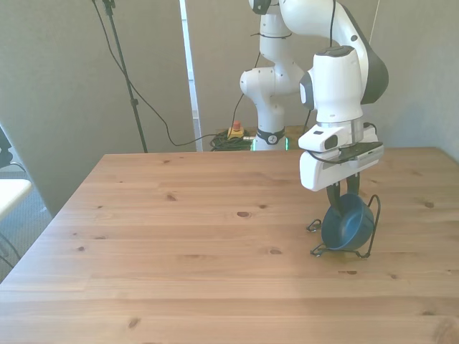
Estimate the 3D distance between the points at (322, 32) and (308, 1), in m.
0.078
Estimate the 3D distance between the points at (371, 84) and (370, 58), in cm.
5.8
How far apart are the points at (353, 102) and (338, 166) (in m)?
0.128
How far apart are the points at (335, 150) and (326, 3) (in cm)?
35.6
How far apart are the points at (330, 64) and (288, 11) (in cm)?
26.2
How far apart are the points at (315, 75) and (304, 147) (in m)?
0.135
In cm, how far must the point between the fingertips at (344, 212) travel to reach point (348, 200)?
2.9
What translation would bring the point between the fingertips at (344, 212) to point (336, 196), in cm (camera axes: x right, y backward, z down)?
-3.3, 3.9, -3.9
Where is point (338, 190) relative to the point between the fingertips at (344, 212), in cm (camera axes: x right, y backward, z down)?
-3.0, 4.1, -5.3
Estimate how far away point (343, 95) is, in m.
0.507
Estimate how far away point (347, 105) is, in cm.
51.7
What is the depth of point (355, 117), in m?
0.531
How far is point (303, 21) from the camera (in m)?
0.667
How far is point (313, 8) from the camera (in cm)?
64.4
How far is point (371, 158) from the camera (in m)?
0.607
